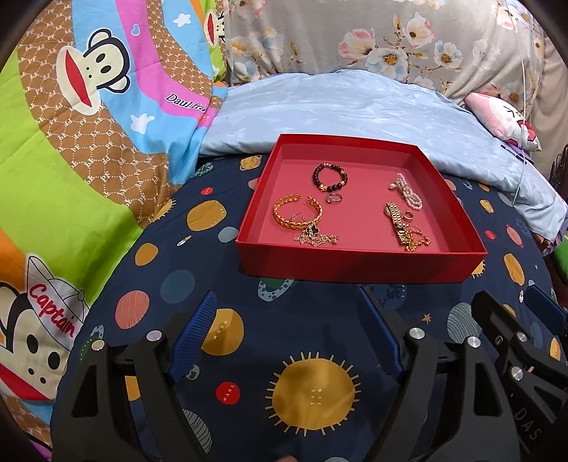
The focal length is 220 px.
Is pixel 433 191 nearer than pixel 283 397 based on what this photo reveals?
No

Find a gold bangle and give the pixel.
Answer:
[296,213]

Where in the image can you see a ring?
(334,198)

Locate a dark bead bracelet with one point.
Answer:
(329, 177)

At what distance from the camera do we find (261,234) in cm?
24.5

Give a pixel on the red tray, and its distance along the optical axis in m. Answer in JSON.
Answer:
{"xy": [359, 267], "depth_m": 0.174}

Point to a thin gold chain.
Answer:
(316,238)

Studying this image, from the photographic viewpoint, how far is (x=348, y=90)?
0.696 meters

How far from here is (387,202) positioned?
0.276m

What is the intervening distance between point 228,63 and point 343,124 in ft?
2.498

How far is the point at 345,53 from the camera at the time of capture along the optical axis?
30.06 inches

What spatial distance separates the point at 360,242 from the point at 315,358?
13.5 centimetres

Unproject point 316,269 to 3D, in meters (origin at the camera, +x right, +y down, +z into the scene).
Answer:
(0.027, 0.033, 0.184)

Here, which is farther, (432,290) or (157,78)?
(157,78)

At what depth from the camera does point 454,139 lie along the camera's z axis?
0.404 metres

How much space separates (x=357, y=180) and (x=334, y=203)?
72mm

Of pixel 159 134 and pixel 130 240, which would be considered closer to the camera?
pixel 130 240

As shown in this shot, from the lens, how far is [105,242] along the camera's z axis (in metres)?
0.207

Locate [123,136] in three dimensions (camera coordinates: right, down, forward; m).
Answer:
(-0.290, -0.169, 0.285)

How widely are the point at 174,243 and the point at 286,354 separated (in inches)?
7.28

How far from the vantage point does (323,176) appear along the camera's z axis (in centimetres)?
32.3

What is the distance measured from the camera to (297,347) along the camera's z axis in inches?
6.15
